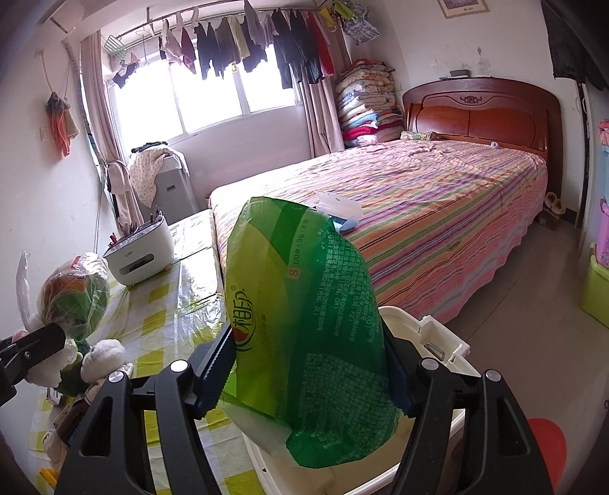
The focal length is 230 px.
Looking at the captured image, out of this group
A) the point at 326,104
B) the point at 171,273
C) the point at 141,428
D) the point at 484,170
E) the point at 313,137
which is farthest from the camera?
the point at 313,137

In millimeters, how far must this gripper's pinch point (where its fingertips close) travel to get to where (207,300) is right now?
317

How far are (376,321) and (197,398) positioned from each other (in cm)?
7.1

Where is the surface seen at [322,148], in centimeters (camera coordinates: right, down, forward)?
(22.9, -139.7, 272.5)

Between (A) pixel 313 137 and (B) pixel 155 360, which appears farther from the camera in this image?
(A) pixel 313 137

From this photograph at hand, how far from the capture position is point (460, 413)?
141 mm

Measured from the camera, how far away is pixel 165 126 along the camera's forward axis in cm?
202.5

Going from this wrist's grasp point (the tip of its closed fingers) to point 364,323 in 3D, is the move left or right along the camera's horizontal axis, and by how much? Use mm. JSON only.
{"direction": "right", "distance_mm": 22}

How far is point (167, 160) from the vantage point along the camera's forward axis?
5.749ft

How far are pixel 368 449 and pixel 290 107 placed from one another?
10.386 feet

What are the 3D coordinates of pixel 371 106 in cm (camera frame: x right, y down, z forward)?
(73.0, -167.1, 209.1)

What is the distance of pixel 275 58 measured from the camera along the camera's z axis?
78.81 inches

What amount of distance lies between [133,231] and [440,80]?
2575 millimetres

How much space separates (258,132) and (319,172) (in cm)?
191.5

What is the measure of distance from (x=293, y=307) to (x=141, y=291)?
57.0 cm

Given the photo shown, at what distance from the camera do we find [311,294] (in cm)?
9.1

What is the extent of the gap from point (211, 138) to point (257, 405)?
288.1cm

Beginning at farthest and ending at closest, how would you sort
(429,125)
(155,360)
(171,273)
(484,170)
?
(429,125), (484,170), (171,273), (155,360)

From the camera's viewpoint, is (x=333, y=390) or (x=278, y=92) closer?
(x=333, y=390)

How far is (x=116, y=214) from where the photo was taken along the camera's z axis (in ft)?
4.39

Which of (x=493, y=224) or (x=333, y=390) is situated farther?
(x=493, y=224)

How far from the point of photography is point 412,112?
6.354 feet

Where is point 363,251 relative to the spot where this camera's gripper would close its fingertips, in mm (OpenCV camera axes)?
(107, -52, 289)

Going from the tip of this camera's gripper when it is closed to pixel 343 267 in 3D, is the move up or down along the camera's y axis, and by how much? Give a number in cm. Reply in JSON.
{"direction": "up", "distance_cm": 3.3}

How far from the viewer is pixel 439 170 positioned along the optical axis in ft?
2.45

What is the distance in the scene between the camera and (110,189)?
1204 mm

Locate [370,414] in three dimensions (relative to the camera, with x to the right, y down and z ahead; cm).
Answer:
(2.8, 6.6, 8.2)
